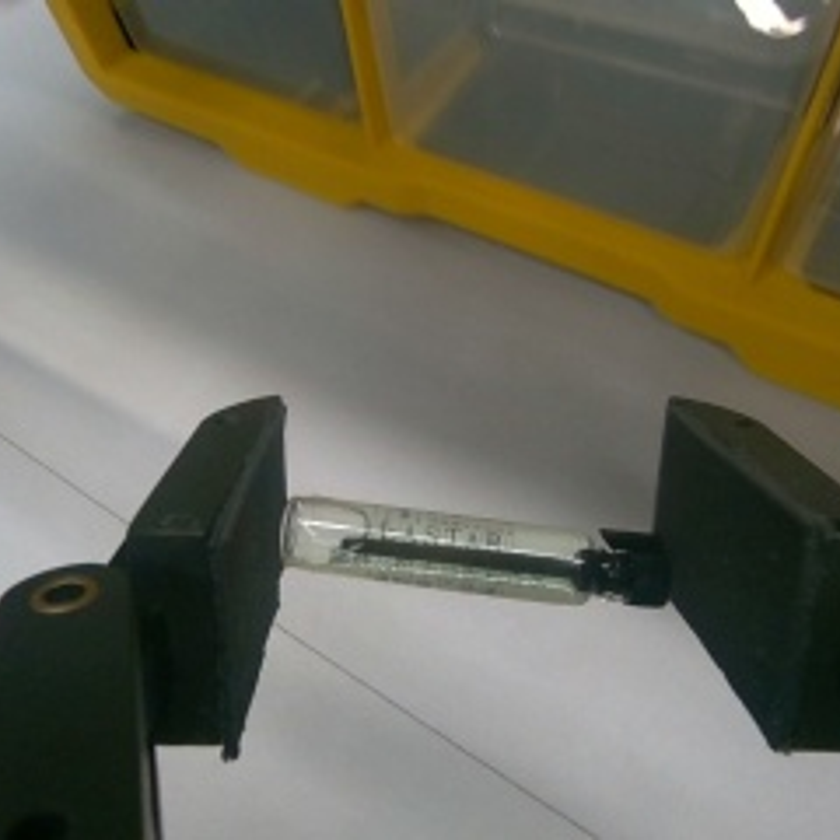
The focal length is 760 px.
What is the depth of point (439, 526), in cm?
8.6
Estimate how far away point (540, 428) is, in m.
0.213
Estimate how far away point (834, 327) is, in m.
0.189
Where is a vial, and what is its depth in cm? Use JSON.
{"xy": [393, 544], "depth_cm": 8.5}
